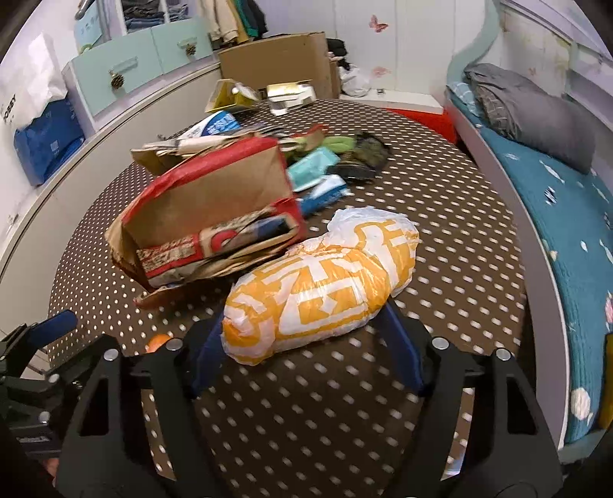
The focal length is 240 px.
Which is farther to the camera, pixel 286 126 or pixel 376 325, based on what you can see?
pixel 286 126

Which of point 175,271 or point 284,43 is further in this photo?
point 284,43

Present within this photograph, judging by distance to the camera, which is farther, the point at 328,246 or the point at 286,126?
the point at 286,126

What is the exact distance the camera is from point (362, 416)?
0.091 metres

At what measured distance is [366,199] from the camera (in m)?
0.190

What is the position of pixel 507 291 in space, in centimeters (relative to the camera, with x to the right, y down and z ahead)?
(13.8, 3.8, 11.7)

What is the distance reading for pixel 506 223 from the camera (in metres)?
0.152

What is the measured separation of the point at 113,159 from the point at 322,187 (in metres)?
0.669

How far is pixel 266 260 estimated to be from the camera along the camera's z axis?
12.0cm

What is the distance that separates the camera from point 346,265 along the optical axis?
4.34 inches

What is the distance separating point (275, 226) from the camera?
115 millimetres

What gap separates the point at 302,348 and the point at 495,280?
5.39 inches

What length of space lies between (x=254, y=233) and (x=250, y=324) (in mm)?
43

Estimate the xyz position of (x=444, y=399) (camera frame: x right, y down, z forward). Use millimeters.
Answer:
(39, 46, 47)

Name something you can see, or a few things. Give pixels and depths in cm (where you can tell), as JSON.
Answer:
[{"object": "orange-and-white plastic bag", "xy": [325, 291], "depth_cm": 10.4}, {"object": "bed", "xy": [555, 184]}, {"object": "dotted table", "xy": [440, 214], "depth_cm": 16.9}, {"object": "torn red-and-brown paper bag", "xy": [207, 214], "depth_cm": 10.8}]

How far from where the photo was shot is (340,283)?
0.346ft

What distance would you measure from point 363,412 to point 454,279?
0.100 metres

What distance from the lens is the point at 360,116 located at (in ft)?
1.005
